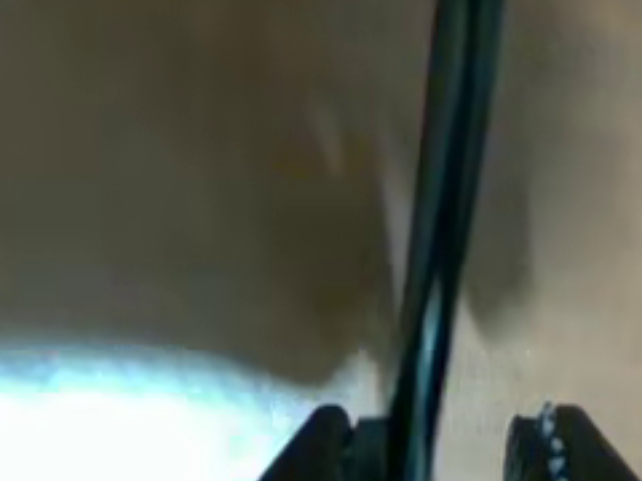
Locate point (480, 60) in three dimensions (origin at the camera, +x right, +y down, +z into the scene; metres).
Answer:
(0.018, -0.020, 0.094)

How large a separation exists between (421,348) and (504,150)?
0.088ft

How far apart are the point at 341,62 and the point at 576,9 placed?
0.03 meters

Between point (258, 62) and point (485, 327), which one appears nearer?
point (258, 62)

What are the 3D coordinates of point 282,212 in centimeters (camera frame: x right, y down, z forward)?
(-0.4, -0.3, 9.7)

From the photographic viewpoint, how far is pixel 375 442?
0.11 m

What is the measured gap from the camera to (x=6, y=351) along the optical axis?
0.10m

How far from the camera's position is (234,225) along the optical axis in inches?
3.79

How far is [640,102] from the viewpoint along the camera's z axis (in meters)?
0.10

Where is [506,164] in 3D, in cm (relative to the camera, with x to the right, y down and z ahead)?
(2.2, -0.9, 10.1)

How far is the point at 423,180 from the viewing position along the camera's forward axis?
100mm

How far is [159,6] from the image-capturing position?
8.4 cm

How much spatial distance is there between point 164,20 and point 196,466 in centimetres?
5.3

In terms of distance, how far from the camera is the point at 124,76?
0.09 m

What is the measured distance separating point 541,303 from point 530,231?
11mm

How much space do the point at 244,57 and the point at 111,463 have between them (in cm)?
4.9

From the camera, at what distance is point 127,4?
8.4 centimetres

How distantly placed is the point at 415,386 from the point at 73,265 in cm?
4.4

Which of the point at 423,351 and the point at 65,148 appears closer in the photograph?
the point at 65,148

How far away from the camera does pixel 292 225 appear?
98mm
